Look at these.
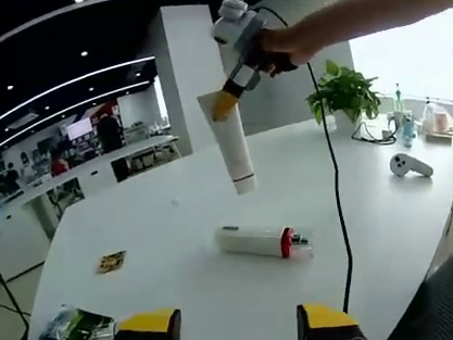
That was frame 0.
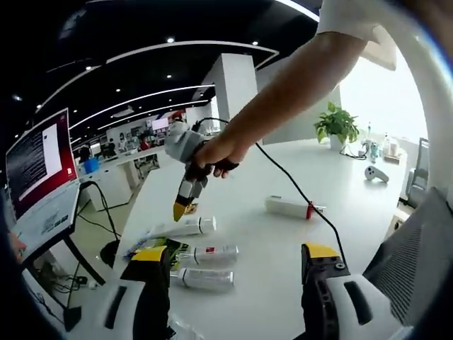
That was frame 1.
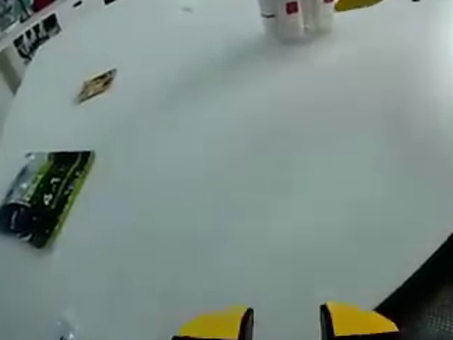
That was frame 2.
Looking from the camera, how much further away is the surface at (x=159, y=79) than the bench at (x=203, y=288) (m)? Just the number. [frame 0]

2.92

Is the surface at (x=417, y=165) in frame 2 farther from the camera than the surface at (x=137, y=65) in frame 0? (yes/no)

no

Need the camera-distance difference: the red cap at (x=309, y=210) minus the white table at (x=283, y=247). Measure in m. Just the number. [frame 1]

0.06

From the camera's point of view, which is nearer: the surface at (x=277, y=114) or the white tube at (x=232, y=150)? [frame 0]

white tube at (x=232, y=150)

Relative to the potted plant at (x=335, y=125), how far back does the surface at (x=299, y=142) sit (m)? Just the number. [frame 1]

0.58

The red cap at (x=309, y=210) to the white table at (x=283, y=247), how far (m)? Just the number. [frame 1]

0.12

